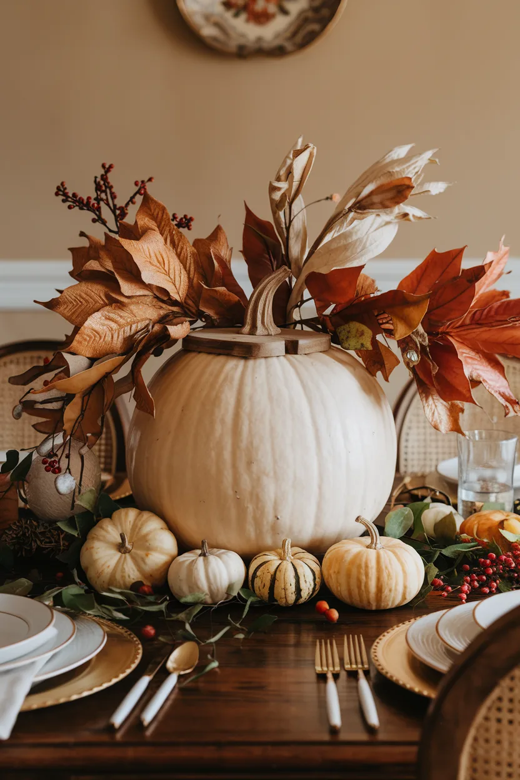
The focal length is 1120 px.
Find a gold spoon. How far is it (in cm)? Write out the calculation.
Location: (175, 669)
Opposite edges: (142, 725), (194, 642)
Apparent size = √((194 - 142)² + (725 - 642)²) = 98 px
Real size ≈ 9.4 cm
Distance from the camera = focal length × real size / apparent size = 1120 × 9.4 / 98 = 107.4 cm
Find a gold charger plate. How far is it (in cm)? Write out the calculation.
Location: (90, 670)
Opposite edges: (22, 711), (137, 639)
Apparent size = √((137 - 22)² + (711 - 639)²) = 136 px
Real size ≈ 12.9 cm
Distance from the camera = focal length × real size / apparent size = 1120 × 12.9 / 136 = 106.2 cm
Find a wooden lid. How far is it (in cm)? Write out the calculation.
Location: (259, 330)
Opposite edges: (182, 341), (326, 333)
Apparent size = √((326 - 182)² + (341 - 333)²) = 144 px
Real size ≈ 17.4 cm
Distance from the camera = focal length × real size / apparent size = 1120 × 17.4 / 144 = 135.3 cm
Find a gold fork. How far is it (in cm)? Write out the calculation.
Location: (360, 667)
Opposite edges: (350, 634), (374, 728)
Apparent size = √((374 - 350)² + (728 - 634)²) = 97 px
Real size ≈ 9.4 cm
Distance from the camera = focal length × real size / apparent size = 1120 × 9.4 / 97 = 108.5 cm
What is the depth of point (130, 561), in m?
1.268
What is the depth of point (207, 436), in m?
1.294
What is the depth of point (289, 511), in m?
1.296
